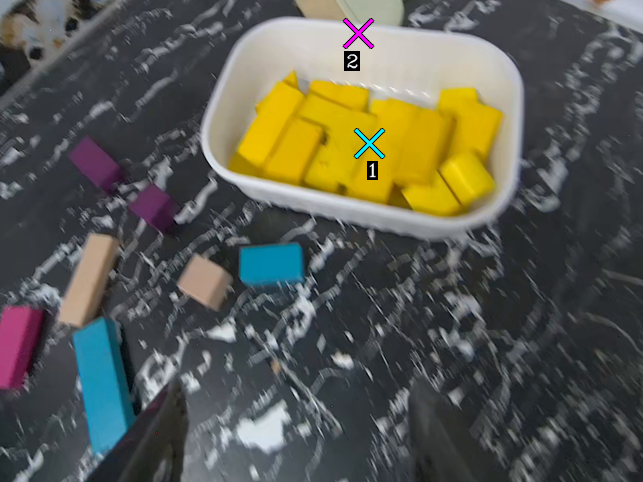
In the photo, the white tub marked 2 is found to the right of the gripper.
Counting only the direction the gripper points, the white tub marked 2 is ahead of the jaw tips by 29.8 centimetres.
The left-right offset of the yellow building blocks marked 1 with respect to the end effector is 5.6 centimetres right.
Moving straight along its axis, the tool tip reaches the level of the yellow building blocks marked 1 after 23.3 centimetres.
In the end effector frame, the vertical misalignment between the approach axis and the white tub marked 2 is 5.4 centimetres up.
